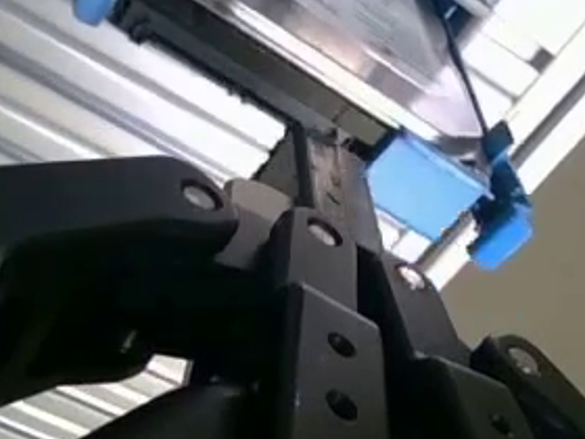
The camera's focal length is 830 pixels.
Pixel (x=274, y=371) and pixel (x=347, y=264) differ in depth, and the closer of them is pixel (x=274, y=371).
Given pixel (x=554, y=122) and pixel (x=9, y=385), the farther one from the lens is pixel (x=554, y=122).
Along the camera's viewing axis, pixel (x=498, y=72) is 350 millimetres out.
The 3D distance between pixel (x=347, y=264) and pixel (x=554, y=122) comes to 277 millimetres.
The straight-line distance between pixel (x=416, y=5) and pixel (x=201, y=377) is 196 millimetres.
